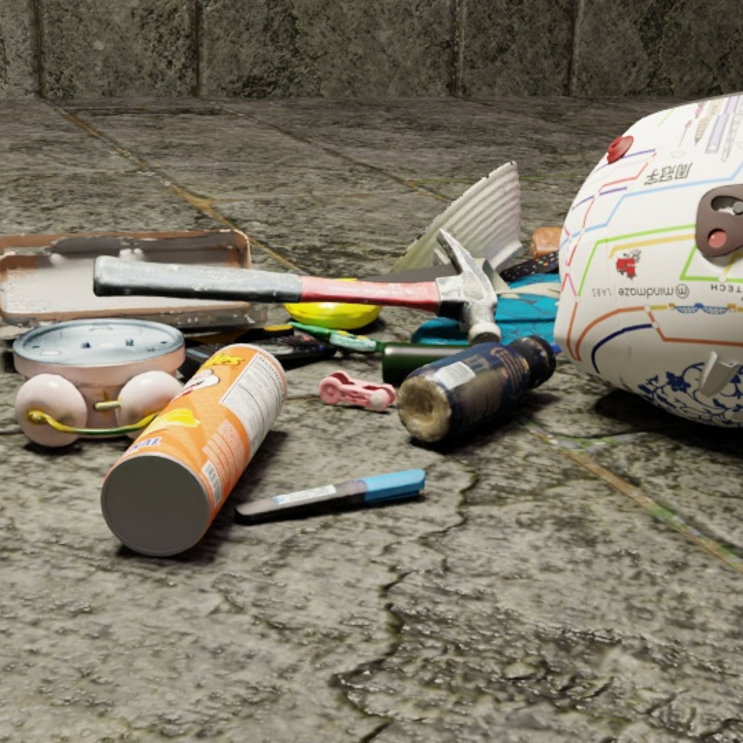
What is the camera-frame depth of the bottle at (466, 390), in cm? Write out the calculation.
Edges: (402, 425), (551, 344)
True span across the line of sight ~ 12.5 cm
Span in the image = sqrt((551 - 402)**2 + (425 - 344)**2) = 170 px
Focal length ~ 1260 px
Distance = focal length * true span / span in the image = 1260 * 12.5 / 170 = 92.6 cm
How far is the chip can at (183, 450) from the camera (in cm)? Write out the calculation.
Edges: (262, 348), (125, 546)
True span across the line of sight ~ 15.1 cm
Span in the image = sqrt((262 - 125)**2 + (546 - 348)**2) = 241 px
Distance = focal length * true span / span in the image = 1260 * 15.1 / 241 = 78.9 cm
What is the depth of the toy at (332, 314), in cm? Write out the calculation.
Edges: (284, 307), (380, 312)
True span across the line of sight ~ 8.8 cm
Span in the image = sqrt((380 - 284)**2 + (312 - 307)**2) = 96 px
Distance = focal length * true span / span in the image = 1260 * 8.8 / 96 = 115.5 cm
